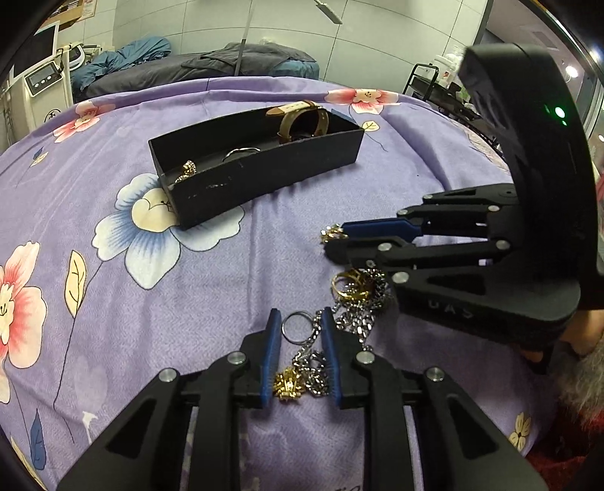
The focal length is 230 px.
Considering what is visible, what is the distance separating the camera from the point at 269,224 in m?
0.16

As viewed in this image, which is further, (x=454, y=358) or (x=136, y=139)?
(x=136, y=139)

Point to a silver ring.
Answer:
(296, 326)

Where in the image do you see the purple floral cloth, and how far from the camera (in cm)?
[113, 264], 12.5 cm

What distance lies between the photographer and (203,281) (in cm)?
13.2

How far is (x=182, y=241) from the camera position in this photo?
0.15 metres

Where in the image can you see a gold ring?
(350,284)

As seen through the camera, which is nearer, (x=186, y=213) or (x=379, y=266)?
(x=379, y=266)

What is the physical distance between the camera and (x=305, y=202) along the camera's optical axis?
0.19 m

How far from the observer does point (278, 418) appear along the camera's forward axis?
9.1cm

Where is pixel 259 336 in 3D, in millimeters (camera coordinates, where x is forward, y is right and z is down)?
(100, -20, 37)

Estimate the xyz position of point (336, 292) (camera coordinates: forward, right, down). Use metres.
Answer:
(0.139, 0.021, 0.022)

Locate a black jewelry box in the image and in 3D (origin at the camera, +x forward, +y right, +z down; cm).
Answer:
(264, 177), at (17.2, -3.0, -6.2)

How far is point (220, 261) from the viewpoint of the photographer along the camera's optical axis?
143 millimetres

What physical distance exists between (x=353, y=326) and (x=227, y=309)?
0.07 metres

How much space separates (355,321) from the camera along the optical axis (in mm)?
127

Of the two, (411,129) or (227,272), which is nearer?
(227,272)

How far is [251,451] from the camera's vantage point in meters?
0.08

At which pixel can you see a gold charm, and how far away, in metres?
(288, 383), 0.101 metres

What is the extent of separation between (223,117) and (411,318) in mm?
239

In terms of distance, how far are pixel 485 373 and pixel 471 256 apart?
9.7 cm

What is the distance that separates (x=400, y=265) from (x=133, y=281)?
0.16m
